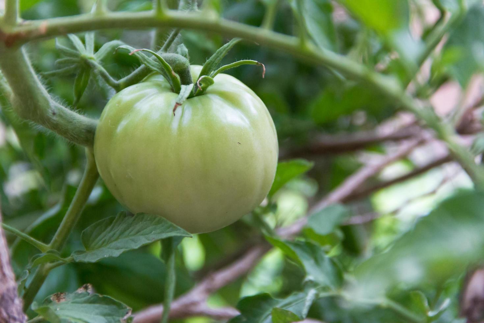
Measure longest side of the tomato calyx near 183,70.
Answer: About 6.1 cm.
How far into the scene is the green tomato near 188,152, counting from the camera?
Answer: The depth is 27.5 cm.
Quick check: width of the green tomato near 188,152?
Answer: I'd put it at 7.3 cm.
